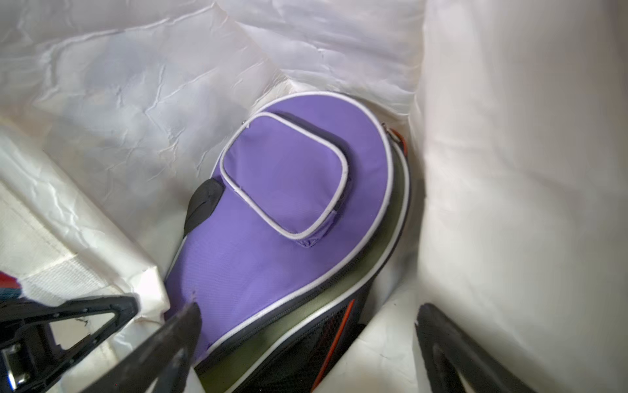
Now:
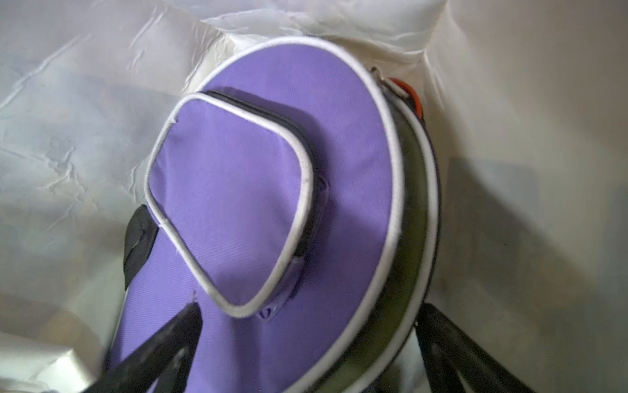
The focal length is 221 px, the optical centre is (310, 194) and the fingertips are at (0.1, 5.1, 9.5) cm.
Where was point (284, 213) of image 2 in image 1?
[328, 188]
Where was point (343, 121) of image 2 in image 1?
[364, 147]
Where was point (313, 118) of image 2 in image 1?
[347, 142]
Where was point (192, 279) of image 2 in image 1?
[255, 222]
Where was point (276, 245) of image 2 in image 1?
[322, 203]
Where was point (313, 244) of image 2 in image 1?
[342, 206]
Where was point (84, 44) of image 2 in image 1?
[219, 70]
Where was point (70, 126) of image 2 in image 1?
[191, 115]
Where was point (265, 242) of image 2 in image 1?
[314, 202]
